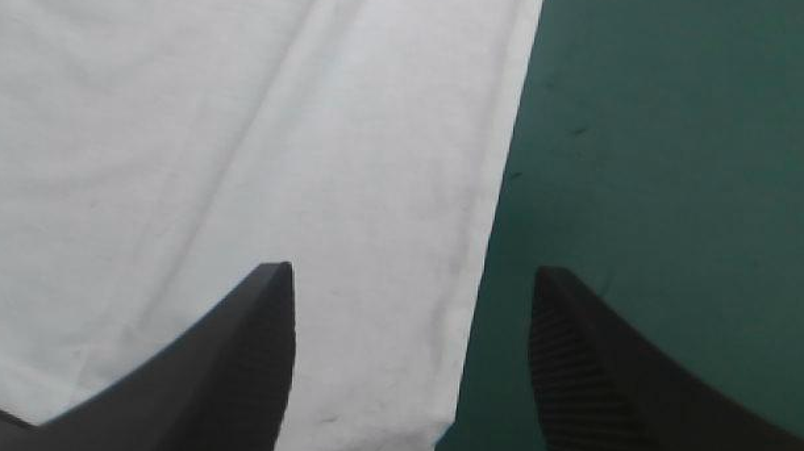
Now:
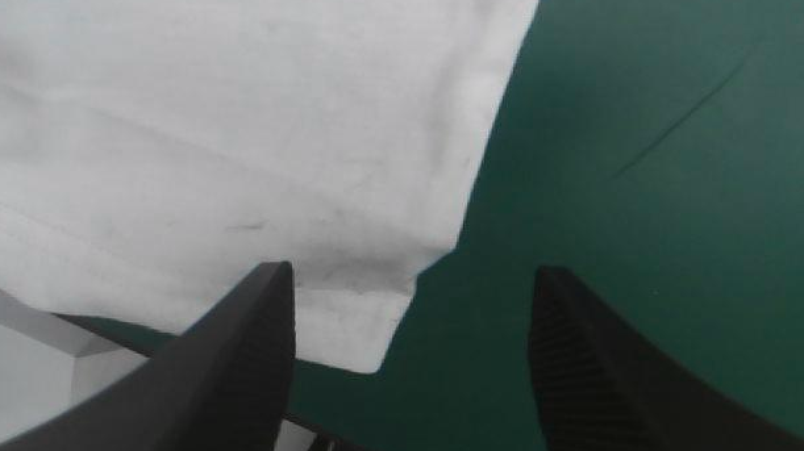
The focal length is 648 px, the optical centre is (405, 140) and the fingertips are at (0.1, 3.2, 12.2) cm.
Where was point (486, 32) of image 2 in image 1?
[457, 284]
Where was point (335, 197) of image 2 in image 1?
[379, 395]
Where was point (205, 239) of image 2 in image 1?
[302, 432]
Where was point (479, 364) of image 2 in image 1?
out of view
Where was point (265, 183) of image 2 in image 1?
[336, 390]
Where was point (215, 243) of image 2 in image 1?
[308, 433]
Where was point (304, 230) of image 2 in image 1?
[362, 419]
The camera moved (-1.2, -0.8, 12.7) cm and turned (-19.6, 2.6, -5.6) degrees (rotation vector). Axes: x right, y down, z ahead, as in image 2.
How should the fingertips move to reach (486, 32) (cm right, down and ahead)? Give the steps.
In image 1: (457, 284)
Lens distortion: small
Corrected for the turn = (457, 284) rotated by (19.6, -2.6, 5.6) degrees = (423, 63)
Parallax in x = 423 - 486 = -63 px
Pixels from centre = 423 - 405 = 18 px
Depth = (focal length × move right - pixels from centre × move ahead) / parallax = (648 × (-1.2) - 18 × 12.7) / (-63) = (-777.6 - 228.6) / (-63) = -1006.2 / (-63) = 16.0 cm
Right of the camera = (x - centre x) × depth / focal length = (486 - 405) × 16.0 / 648 = 2.0 cm
Down from the camera = (y - centre y) × depth / focal length = (32 - 140) × 16.0 / 648 = -2.7 cm
Offset = (right, down, depth) - fingertips = (2.0, -2.7, 16.0) - (0.1, 3.2, 12.2) = (1.9, -5.9, 3.8) cm
Would the fingertips close on that exact spot? no
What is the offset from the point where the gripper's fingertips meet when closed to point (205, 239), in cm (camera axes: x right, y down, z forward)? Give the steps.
In image 1: (302, 432)
Lens distortion: small
Corrected for the turn = (302, 432) rotated by (19.6, -2.6, 5.6) degrees = (266, 183)
Parallax in x = 266 - 205 = 61 px
Pixels from centre = 266 - 405 = -139 px
Depth = (focal length × move right - pixels from centre × move ahead) / parallax = (648 × (-1.2) - (-139) × 12.7) / 61 = (-777.6 - (-1765.3)) / 61 = 987.7 / 61 = 16.2 cm
Right of the camera = (x - centre x) × depth / focal length = (205 - 405) × 16.2 / 648 = -5.0 cm
Down from the camera = (y - centre y) × depth / focal length = (239 - 140) × 16.2 / 648 = 2.5 cm
Offset = (right, down, depth) - fingertips = (-5.0, 2.5, 16.2) - (0.1, 3.2, 12.2) = (-5.1, -0.7, 4.0) cm
Would the fingertips close on that exact spot? no
